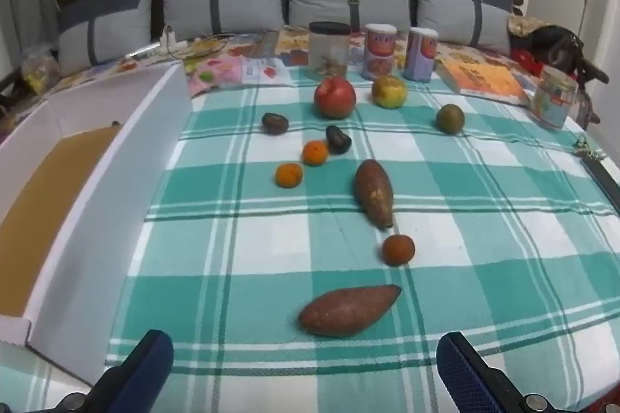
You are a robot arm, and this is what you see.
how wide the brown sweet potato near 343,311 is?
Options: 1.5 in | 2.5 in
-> 1.5 in
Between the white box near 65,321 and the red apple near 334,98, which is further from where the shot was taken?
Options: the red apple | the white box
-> the red apple
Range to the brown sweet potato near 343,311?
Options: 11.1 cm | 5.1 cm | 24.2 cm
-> 24.2 cm
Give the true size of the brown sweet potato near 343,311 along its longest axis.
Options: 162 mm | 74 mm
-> 74 mm
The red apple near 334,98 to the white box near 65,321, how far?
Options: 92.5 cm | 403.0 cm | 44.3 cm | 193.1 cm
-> 44.3 cm
